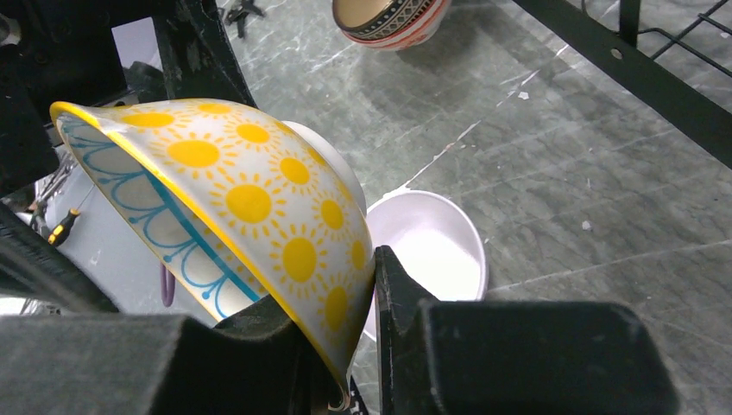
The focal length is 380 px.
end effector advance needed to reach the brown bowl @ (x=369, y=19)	216 mm
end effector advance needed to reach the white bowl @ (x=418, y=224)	101 mm
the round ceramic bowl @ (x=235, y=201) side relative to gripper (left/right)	left
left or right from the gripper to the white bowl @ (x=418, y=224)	right
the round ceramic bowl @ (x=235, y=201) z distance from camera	77 mm
